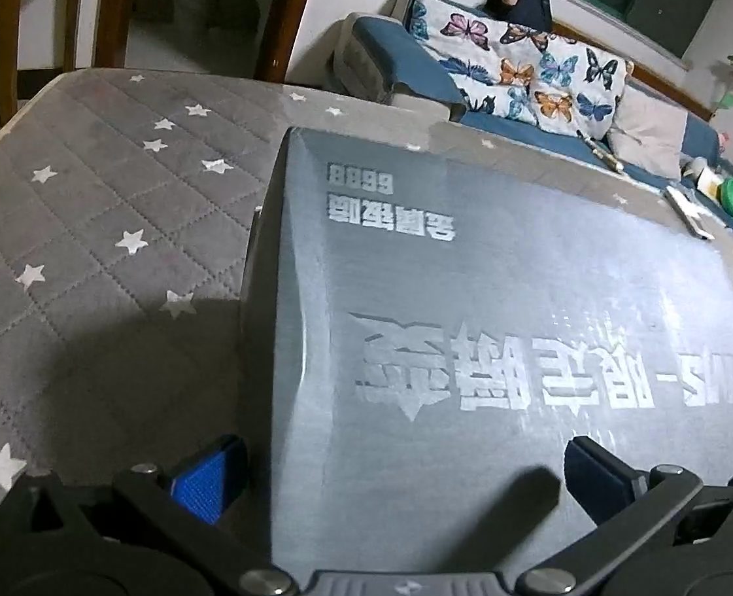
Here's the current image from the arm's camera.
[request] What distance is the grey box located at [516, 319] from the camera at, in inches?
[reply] Approx. 6.3in.
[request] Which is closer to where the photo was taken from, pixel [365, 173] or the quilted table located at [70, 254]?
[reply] Pixel [365, 173].
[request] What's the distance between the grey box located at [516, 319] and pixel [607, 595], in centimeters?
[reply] Approx. 11.6cm.
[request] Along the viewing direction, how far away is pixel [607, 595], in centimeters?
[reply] Approx. 5.1cm.
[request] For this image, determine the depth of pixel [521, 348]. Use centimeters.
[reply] Approx. 15.6cm.
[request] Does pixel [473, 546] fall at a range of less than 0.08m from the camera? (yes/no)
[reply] No.
